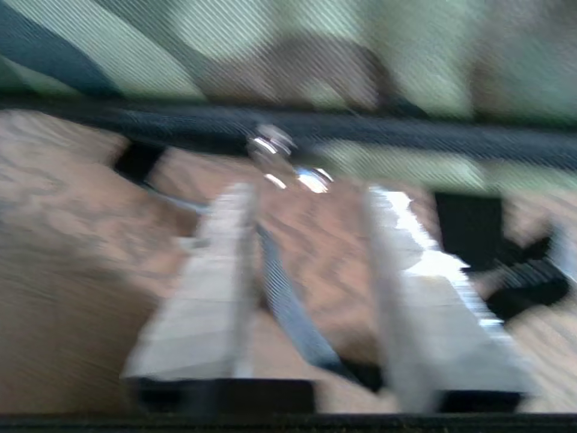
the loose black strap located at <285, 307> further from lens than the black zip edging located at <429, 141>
yep
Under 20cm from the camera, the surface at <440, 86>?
yep
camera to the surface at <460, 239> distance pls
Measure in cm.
14
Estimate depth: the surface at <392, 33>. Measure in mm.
98
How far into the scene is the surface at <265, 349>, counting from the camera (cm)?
34
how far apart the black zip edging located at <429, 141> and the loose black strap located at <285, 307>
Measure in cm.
22
